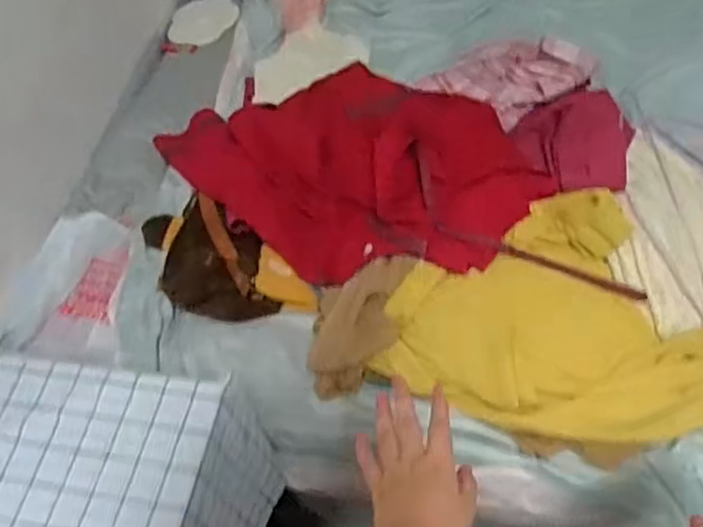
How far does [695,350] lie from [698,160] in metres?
0.371

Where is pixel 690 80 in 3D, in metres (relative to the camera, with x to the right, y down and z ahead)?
(0.564, -0.304, 1.138)

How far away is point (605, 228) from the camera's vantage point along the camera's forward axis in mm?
893

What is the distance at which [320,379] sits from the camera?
0.934 metres

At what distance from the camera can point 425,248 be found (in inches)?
36.09

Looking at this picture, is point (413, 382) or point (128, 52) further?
point (128, 52)

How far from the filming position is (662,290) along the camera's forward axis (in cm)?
90.9

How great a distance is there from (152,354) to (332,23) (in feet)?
2.251

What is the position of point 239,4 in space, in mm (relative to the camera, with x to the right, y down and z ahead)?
(-212, -496, 1374)

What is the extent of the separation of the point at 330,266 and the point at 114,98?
538mm

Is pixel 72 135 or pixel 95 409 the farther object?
pixel 72 135

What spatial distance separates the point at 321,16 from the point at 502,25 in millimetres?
339

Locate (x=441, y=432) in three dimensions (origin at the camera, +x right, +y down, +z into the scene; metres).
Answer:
(0.074, 0.138, 0.548)

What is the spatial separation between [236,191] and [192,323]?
222mm

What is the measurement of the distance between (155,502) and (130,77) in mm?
870

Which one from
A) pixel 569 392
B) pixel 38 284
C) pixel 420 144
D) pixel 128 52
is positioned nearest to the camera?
pixel 569 392

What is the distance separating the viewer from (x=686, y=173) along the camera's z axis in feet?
3.411

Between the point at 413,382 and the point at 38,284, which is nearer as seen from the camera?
the point at 413,382

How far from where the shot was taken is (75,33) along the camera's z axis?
46.43 inches

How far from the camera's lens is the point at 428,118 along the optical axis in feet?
3.199

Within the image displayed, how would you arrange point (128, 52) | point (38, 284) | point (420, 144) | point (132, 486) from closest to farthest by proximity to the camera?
point (132, 486), point (420, 144), point (38, 284), point (128, 52)

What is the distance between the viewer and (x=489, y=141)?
97.9 centimetres

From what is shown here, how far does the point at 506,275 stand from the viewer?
0.897m
